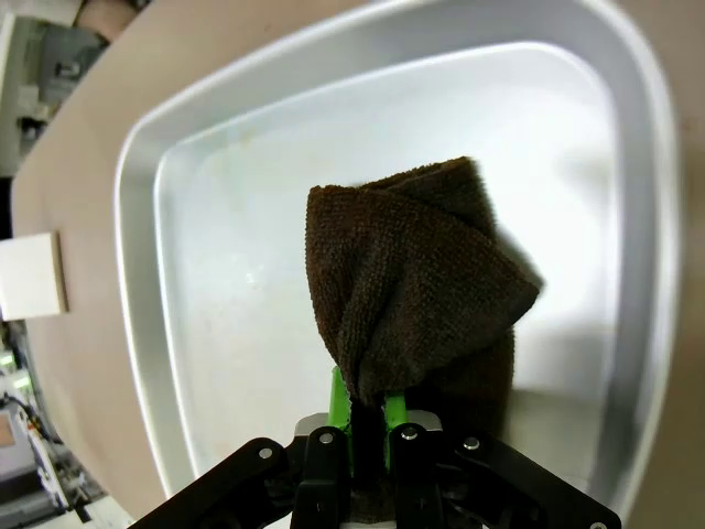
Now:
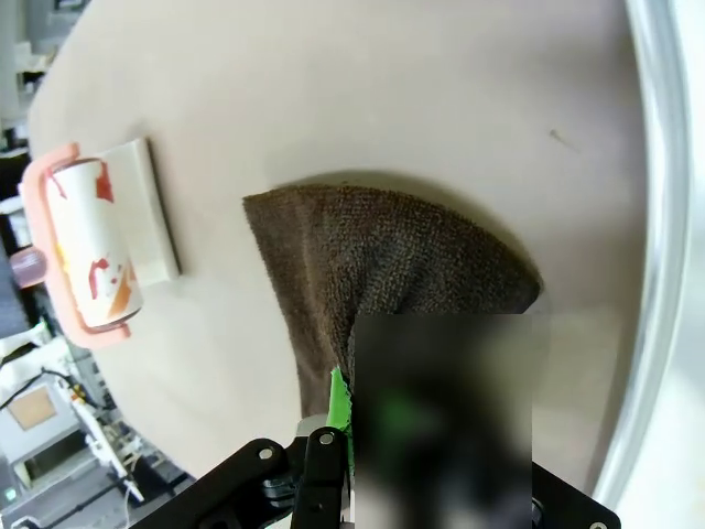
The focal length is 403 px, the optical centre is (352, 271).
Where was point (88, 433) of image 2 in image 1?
[40, 465]
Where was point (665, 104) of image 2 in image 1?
[120, 245]
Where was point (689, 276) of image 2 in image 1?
[164, 317]
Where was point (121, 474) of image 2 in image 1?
[64, 506]
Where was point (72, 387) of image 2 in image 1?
[30, 418]
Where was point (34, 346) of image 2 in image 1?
[2, 374]
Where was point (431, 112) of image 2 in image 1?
[113, 244]
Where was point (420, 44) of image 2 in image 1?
[111, 214]
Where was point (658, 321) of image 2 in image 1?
[132, 330]
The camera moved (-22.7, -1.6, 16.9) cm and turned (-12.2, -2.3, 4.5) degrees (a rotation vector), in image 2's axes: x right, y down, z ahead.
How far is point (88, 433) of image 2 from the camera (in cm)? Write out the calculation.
In image 1: (40, 465)
Lens distortion: too large to triangulate
Depth ≈ 194.7 cm
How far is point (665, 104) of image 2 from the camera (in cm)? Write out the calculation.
In image 1: (120, 245)
Lens distortion: too large to triangulate
Depth ≈ 7.1 cm
